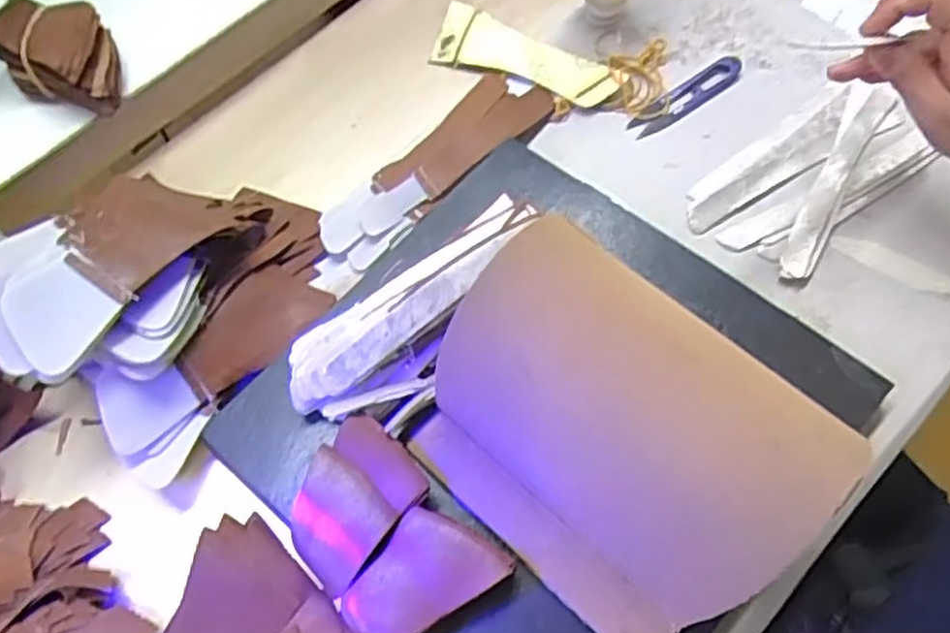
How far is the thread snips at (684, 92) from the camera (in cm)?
53.4
